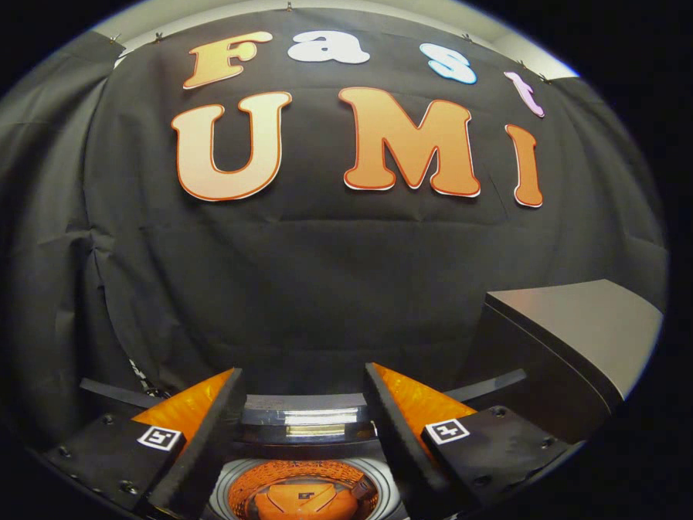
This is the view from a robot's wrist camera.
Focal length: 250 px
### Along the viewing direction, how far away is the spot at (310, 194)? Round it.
The depth is 56 cm.

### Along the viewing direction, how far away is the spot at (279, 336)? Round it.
The depth is 65 cm.

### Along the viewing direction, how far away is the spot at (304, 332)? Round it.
The depth is 65 cm.

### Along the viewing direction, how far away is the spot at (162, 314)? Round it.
The depth is 62 cm.

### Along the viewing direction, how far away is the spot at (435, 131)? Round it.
The depth is 55 cm.

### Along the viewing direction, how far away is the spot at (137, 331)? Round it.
The depth is 56 cm.

